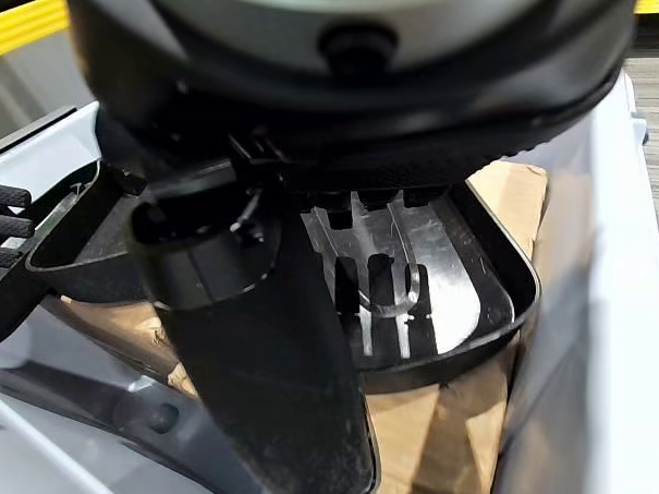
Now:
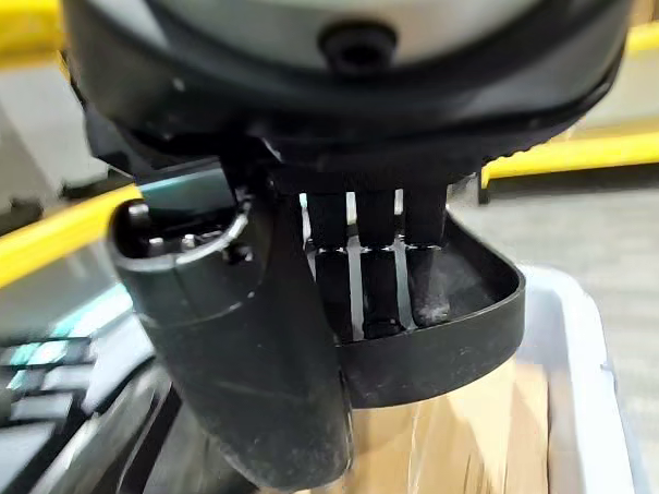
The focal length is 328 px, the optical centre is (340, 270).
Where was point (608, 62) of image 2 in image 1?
on the gripper
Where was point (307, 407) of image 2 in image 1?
on the gripper
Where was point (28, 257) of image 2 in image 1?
out of view
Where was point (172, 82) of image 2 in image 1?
on the gripper
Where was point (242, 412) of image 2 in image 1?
on the gripper
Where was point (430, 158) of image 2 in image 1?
on the gripper
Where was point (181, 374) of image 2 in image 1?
on the gripper
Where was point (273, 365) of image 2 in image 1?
on the gripper
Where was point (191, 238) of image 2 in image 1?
moved
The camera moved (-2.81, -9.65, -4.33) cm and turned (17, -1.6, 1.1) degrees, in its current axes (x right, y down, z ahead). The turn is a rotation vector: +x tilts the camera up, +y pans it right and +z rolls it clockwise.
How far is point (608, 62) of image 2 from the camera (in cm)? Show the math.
In image 1: it moves with the camera, so can't triangulate
Estimated depth ≈ 4.9 cm
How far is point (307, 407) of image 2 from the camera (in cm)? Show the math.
In image 1: it moves with the camera, so can't triangulate
Estimated depth ≈ 7.2 cm
